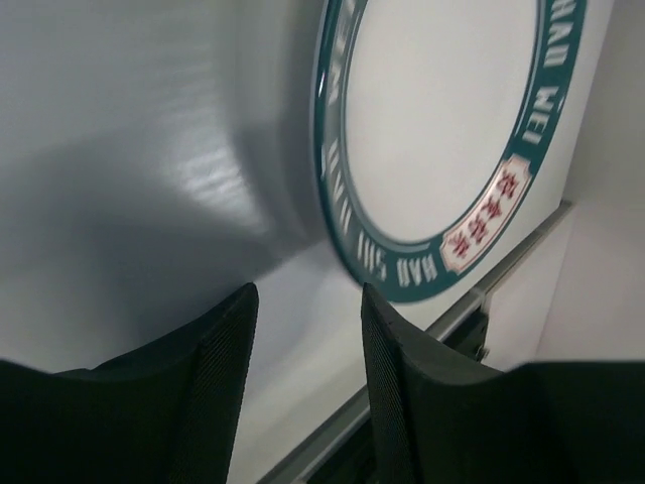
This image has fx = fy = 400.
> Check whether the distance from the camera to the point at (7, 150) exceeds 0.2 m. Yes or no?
No.
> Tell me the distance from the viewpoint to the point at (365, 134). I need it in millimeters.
155 mm.
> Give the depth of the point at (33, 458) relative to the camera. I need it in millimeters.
40 mm.
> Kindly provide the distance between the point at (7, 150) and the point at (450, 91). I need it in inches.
6.7 in.
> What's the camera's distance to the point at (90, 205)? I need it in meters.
0.099 m.
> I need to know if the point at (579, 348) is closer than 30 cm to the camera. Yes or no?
No.
